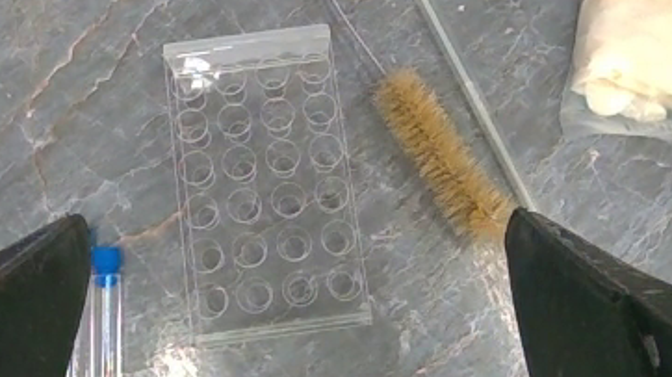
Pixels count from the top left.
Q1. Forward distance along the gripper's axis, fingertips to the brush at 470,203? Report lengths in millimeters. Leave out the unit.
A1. 106

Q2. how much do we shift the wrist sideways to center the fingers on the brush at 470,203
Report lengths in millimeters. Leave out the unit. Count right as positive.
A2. 76

